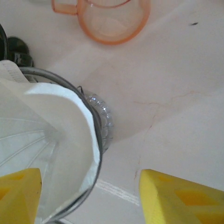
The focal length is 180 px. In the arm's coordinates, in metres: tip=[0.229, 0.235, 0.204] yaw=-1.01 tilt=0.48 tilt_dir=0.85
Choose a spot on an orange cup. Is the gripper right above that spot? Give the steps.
Orange cup: pixel (114, 21)
Spot straight below the gripper: (95, 166)
Gap right in the picture ≈ 0.009 m
Gap up in the picture ≈ 0.171 m
Picture right, in the arm's axes = (cos(yaw), sin(yaw)) = (cos(-1.01), sin(-1.01)) = (0.532, -0.847)
Picture up, in the arm's axes = (-sin(yaw), cos(yaw)) = (0.847, 0.532)
Move = gap right * picture right + gap up * picture up = 0.009 * (0.532, -0.847) + 0.171 * (0.847, 0.532) = (0.150, 0.083) m
Goal = tip + move = (0.229, 0.235) + (0.150, 0.083) = (0.379, 0.318) m
Length of the move = sqrt(0.150^2 + 0.083^2) = 0.171 m
Lined up (within 0.02 m)? 0.171 >= 0.02, so no
